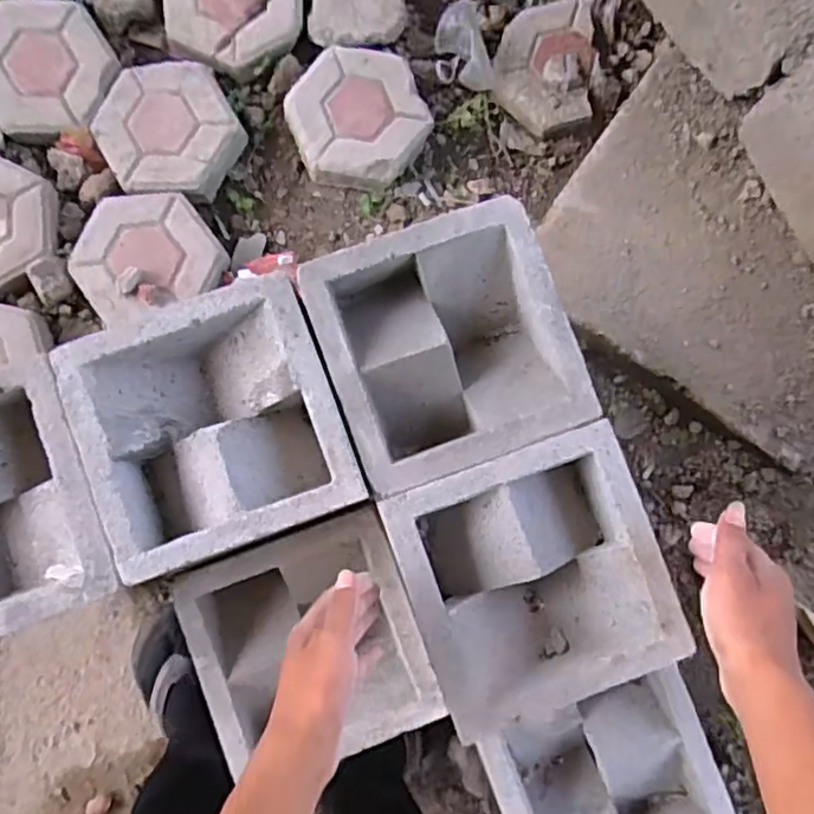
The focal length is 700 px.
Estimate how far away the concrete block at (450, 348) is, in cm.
59.4
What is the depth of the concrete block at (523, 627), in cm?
57.7
